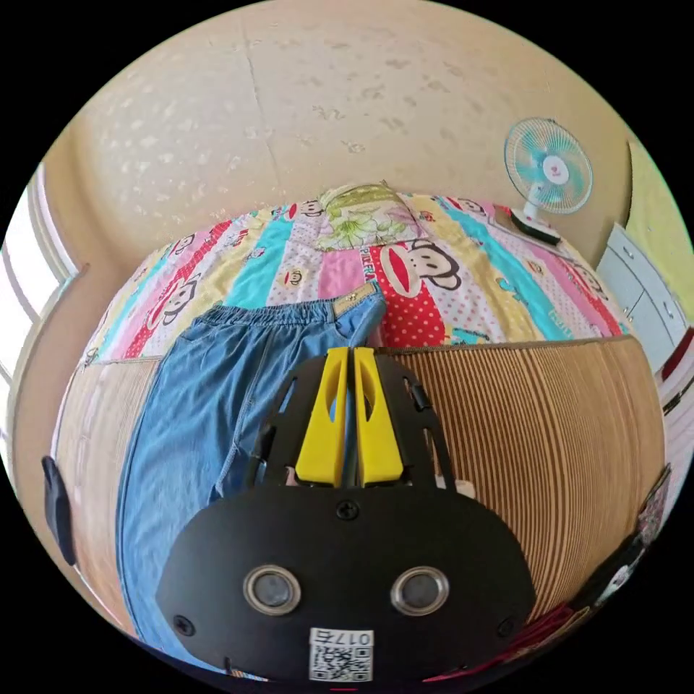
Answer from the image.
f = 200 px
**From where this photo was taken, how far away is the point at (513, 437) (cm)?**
20

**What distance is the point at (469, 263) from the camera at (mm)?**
392

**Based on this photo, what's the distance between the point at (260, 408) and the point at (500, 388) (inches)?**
13

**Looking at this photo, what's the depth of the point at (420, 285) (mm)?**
364

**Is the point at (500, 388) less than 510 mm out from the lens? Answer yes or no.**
Yes

